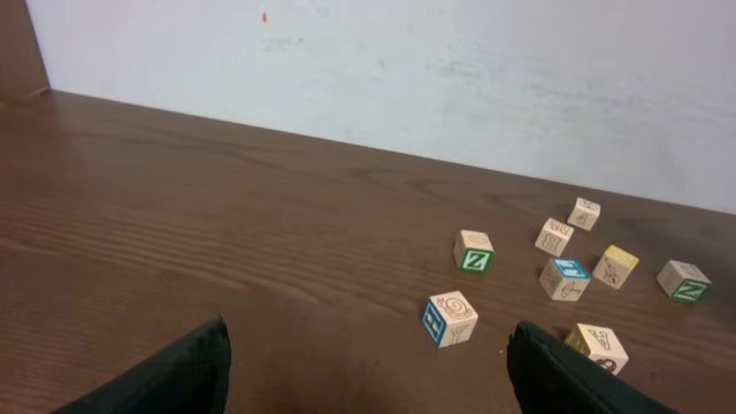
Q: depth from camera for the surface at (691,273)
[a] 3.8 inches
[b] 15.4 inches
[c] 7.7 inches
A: b
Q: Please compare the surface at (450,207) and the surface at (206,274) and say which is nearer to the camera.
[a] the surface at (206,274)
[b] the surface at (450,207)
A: a
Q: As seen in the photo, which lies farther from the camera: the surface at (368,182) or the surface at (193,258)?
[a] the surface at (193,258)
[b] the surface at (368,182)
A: b
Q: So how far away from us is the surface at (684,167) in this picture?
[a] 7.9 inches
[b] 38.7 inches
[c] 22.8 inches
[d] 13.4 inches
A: c
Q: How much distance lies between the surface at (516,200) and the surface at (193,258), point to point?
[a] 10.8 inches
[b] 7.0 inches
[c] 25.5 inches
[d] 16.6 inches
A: d
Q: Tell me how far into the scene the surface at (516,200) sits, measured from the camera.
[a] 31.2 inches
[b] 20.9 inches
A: b
